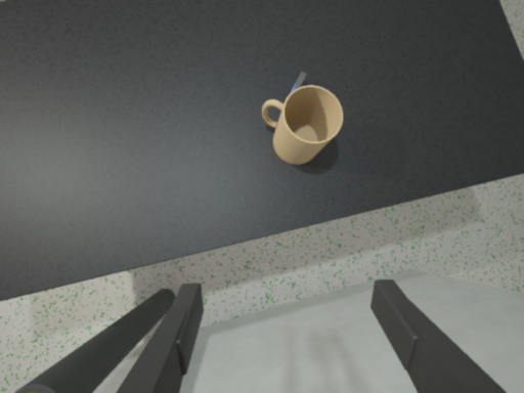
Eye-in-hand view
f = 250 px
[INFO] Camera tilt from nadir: 10 degrees
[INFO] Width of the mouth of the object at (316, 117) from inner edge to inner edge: 3.6 inches
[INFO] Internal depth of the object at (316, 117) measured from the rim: 4.6 inches
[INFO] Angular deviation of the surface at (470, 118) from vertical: 90 degrees
